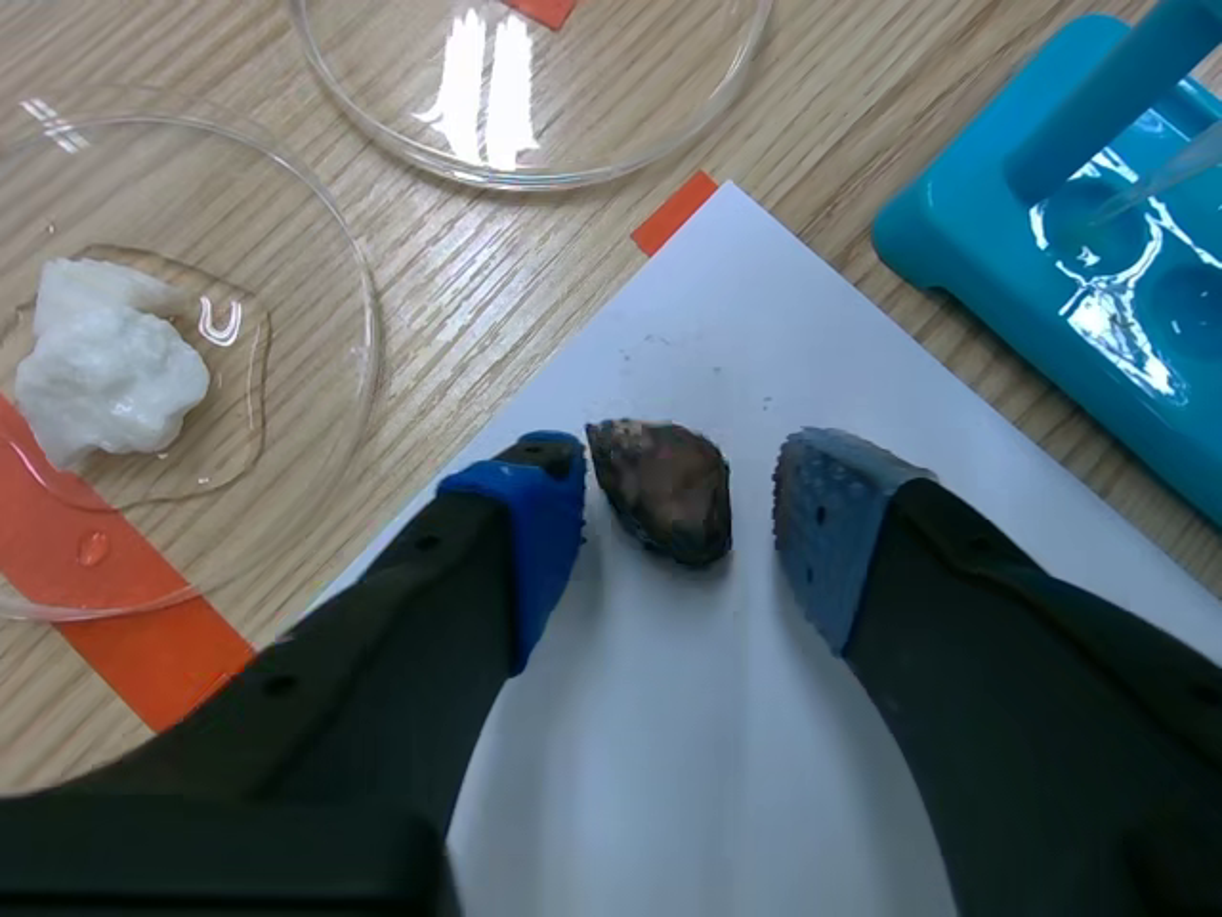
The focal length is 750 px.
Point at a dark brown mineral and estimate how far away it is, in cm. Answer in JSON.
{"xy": [663, 499], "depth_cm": 12.4}
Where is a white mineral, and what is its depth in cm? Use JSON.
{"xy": [105, 363], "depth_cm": 11.5}
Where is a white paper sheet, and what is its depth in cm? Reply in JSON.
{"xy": [762, 746], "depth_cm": 12.2}
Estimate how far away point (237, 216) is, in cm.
13.6
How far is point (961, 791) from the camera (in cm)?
9.9
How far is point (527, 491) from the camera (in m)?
0.108
